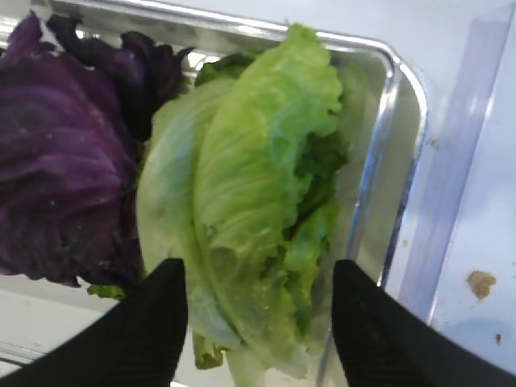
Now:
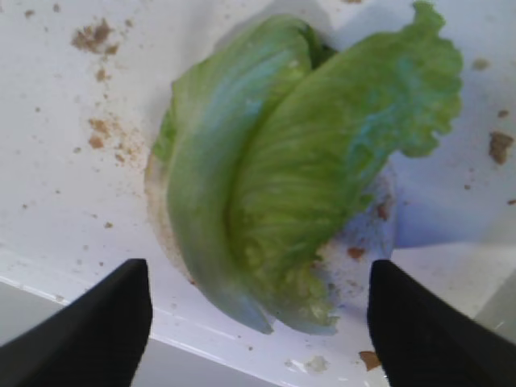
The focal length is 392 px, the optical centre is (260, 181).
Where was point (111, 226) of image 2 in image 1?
out of view
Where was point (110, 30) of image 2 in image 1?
out of view
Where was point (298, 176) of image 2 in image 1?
moved
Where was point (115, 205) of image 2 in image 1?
out of view
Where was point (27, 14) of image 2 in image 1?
out of view
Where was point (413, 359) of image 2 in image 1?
on the gripper
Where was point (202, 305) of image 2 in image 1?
out of view
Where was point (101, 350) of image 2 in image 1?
on the gripper
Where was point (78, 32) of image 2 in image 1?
out of view
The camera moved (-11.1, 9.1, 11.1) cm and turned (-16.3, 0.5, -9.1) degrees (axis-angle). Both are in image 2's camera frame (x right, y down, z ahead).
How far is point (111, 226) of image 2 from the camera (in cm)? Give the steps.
Same point in image 1: out of view, so can't triangulate
Depth ~ 16.3 cm
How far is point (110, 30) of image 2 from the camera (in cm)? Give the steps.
Same point in image 1: out of view, so can't triangulate
Depth ~ 12.9 cm
